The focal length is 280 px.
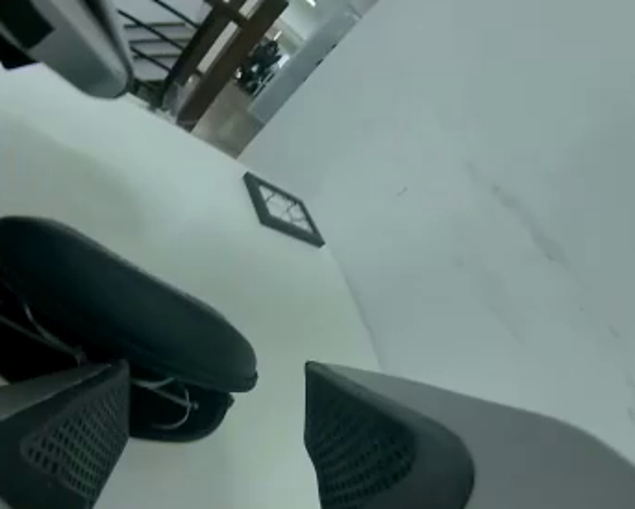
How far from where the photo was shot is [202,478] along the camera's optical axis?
14.6 cm

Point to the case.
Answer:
[108,289]

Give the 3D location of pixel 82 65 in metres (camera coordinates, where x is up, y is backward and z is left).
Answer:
(0.087, -0.079, 0.099)

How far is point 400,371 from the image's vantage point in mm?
414

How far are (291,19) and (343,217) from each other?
4.090 meters

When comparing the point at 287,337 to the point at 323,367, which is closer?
the point at 323,367

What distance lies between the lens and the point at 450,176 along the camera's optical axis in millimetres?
456

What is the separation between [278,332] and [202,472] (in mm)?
157

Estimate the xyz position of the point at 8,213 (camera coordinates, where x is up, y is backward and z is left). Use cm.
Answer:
(2.4, -11.1, 20.3)

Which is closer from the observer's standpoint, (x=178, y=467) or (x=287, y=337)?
(x=178, y=467)

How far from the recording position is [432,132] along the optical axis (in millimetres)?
494

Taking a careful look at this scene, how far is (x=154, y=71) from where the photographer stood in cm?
188.3

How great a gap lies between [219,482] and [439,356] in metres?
0.329

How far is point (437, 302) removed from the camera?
419 mm

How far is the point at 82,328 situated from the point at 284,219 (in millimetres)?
374

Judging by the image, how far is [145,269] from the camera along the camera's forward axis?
19.5 cm

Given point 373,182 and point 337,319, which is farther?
point 373,182

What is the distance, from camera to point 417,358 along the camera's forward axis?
1.341 feet
